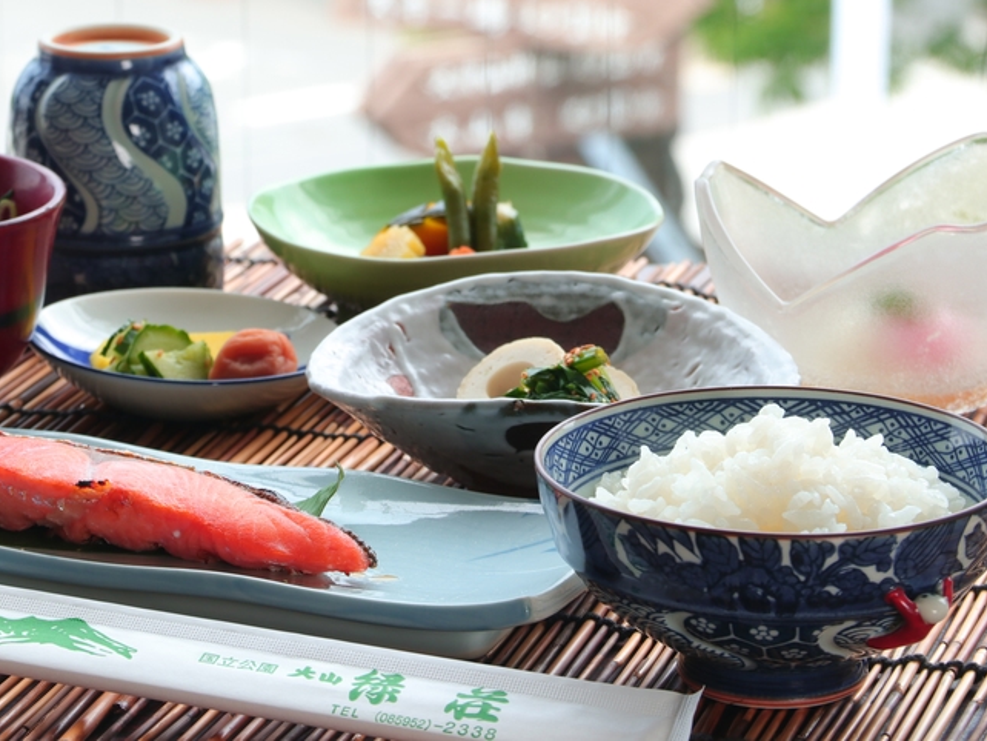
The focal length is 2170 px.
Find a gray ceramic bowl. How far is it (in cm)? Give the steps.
Position in the image: (495, 314)
Endpoints: (315, 388), (763, 332)
Size in the image = sqrt((763 - 315)^2 + (388 - 332)^2) = 451 px
True size: about 13.7 cm
Depth = focal length * true size / size in the image = 2170 * 13.7 / 451 = 65.9 cm
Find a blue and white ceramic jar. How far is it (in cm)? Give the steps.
Position in the image: (123, 159)
Endpoints: (93, 26), (157, 285)
Size in the image = sqrt((157 - 93)^2 + (285 - 26)^2) = 267 px
True size: about 9.3 cm
Depth = focal length * true size / size in the image = 2170 * 9.3 / 267 = 75.6 cm
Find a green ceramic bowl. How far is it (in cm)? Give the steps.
Position in the image: (388, 191)
Endpoints: (262, 234), (661, 215)
Size in the image = sqrt((661 - 262)^2 + (234 - 215)^2) = 399 px
True size: about 15.1 cm
Depth = focal length * true size / size in the image = 2170 * 15.1 / 399 = 82.1 cm
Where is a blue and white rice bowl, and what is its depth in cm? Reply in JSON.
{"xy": [770, 577], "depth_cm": 47.7}
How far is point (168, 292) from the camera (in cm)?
75.8
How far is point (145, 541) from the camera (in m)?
0.564
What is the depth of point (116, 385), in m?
0.674
